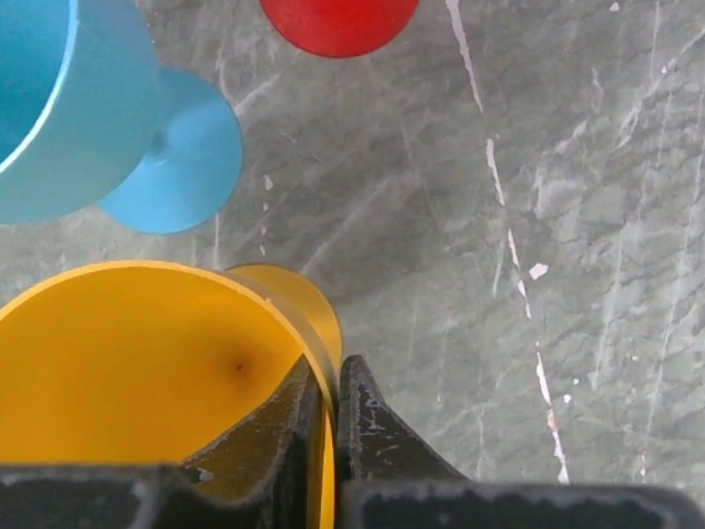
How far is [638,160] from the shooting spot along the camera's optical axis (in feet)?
0.894

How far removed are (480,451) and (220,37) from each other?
0.730ft

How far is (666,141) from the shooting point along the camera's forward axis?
272 mm

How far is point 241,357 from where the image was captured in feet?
0.680

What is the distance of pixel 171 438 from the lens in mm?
191

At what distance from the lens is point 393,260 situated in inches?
10.88

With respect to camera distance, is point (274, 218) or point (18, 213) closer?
point (18, 213)

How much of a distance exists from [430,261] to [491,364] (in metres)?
0.055

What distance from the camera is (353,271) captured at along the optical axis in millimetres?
277

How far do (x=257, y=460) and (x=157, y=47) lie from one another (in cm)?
24.4

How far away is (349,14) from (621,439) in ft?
0.751

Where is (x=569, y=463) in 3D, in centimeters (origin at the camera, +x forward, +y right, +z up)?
(27.4, 10.1, -9.2)

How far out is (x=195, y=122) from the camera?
275 mm

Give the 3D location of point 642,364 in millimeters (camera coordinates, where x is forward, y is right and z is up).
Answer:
(273, 133, -46)

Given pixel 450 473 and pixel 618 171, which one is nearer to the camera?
pixel 450 473

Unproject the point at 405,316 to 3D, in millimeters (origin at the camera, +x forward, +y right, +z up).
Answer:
(276, 24, -24)

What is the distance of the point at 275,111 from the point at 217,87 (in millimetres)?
28

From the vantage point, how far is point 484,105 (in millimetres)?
275

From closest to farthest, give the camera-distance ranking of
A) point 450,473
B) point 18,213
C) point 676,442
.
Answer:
point 450,473 → point 18,213 → point 676,442

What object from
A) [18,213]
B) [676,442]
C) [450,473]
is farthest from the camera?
[676,442]

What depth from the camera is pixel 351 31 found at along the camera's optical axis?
27.3 centimetres

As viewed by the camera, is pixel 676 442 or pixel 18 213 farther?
pixel 676 442

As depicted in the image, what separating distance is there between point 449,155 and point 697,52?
0.120 meters
